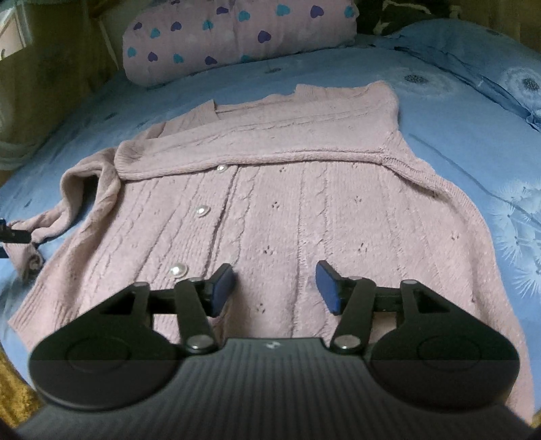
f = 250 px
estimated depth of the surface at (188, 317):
6.8 centimeters
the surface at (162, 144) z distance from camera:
34.4 centimeters
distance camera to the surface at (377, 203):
18.9 centimeters
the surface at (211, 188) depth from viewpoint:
24.8 centimeters
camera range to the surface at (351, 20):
59.0 centimeters
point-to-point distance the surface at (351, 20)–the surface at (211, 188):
73.1 centimeters
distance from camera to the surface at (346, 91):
35.1 centimeters
